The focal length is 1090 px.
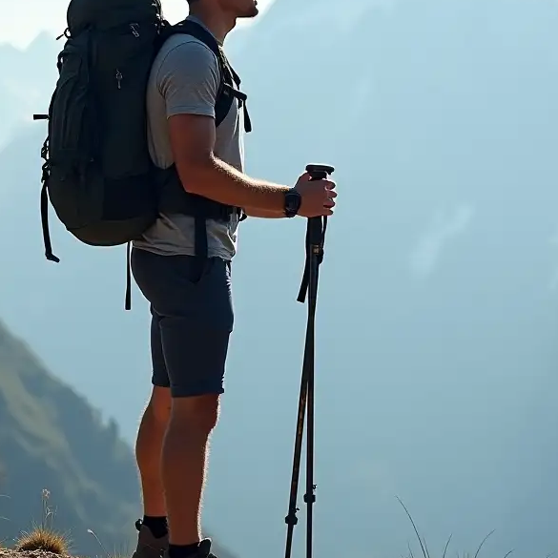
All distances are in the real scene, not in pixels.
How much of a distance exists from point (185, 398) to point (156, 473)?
1072 mm

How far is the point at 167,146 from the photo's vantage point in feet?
17.7

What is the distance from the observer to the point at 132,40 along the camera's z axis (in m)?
5.31

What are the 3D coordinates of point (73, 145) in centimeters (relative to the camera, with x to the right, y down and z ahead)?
(-98, -63, 516)

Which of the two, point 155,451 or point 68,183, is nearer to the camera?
point 68,183

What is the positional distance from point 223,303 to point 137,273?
47 cm

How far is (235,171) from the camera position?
5.48 meters

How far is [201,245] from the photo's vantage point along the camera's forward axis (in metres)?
5.45

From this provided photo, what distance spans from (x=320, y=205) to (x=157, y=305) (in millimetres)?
978

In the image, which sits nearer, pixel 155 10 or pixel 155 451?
pixel 155 10

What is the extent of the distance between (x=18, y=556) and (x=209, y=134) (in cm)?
347

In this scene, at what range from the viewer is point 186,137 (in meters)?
5.19

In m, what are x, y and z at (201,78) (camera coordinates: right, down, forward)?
(-0.37, -0.97, 5.22)

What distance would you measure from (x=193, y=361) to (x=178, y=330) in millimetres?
173

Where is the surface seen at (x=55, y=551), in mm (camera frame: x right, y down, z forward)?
(-1513, 1841, 7544)

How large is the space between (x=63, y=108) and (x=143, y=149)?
44 centimetres

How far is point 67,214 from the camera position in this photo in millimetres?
5275

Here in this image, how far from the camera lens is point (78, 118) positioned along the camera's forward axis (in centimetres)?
515

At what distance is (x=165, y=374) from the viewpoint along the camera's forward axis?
6121 millimetres

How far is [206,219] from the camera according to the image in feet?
18.1

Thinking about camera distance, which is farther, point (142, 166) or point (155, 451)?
point (155, 451)
